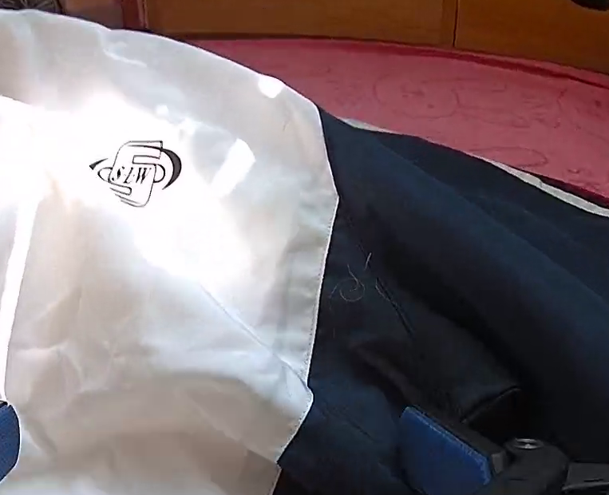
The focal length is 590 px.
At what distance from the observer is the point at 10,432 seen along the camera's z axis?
0.108 metres

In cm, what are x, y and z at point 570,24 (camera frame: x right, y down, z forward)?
(21.5, -17.4, 41.8)

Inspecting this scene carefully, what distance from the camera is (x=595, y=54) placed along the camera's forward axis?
1.399ft

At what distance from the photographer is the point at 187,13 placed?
0.455 m

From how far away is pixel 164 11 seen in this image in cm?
45.4

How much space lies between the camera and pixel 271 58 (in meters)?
0.428

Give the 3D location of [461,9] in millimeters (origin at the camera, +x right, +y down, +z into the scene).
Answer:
(126, -182, 430)

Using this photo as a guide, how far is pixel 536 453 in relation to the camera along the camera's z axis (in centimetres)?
8.9

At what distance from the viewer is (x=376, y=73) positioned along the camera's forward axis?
1.360 ft

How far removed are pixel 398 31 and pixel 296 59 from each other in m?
0.088

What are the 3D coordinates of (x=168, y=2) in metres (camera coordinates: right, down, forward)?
(-0.105, -0.200, 0.450)

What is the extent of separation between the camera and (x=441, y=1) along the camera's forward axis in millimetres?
428

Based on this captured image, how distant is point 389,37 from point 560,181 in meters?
0.203

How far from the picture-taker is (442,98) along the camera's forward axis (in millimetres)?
386
